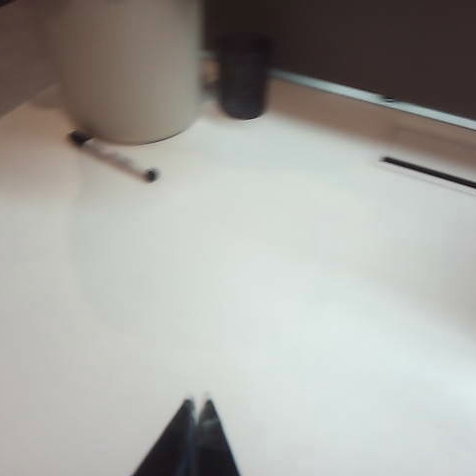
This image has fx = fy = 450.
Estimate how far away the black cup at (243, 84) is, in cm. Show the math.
Physical size ≈ 12.0 cm
Edges: (243, 34), (243, 118)
Apparent size = 118 - 34 = 84 px
Distance from the camera = focal length * physical size / apparent size = 450 * 12.0 / 84 = 64.3 cm
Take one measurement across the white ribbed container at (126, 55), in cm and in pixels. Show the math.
Physical size ≈ 18.1 cm
Edges: (58, 71), (198, 71)
Apparent size = 198 - 58 = 140 px
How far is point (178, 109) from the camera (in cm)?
62.3
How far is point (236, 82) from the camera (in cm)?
64.8
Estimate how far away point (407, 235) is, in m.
0.52
